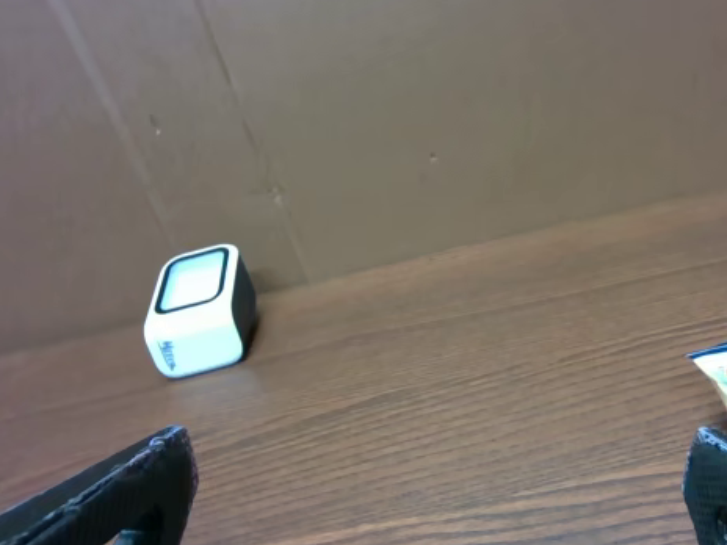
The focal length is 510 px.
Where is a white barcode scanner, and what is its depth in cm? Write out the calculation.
Position in the image: (202, 307)
Edges: (145, 325), (254, 296)
Size in pixels = √((254 − 145)² + (325 − 296)²) = 113 px
Physical size ≈ 11.1 cm
Depth = focal length × physical size / size in pixels = 510 × 11.1 / 113 = 50.1 cm
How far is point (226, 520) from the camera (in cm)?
33.4
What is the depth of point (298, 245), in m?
0.632
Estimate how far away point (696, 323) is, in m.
0.393
